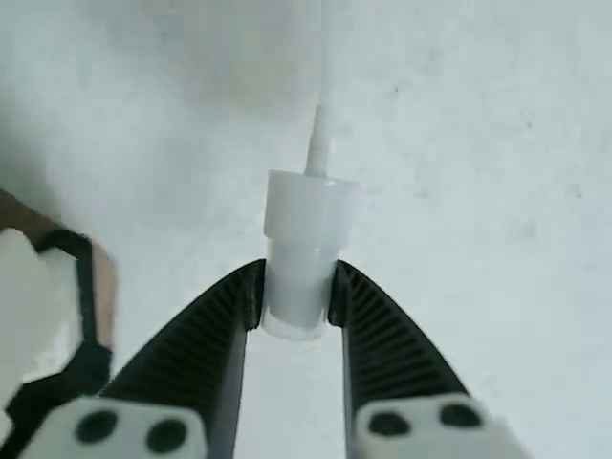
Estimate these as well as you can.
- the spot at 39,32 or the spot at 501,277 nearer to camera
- The spot at 39,32.
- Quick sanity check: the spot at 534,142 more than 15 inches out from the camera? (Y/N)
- N.
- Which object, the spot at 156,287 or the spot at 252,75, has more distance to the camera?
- The spot at 156,287.
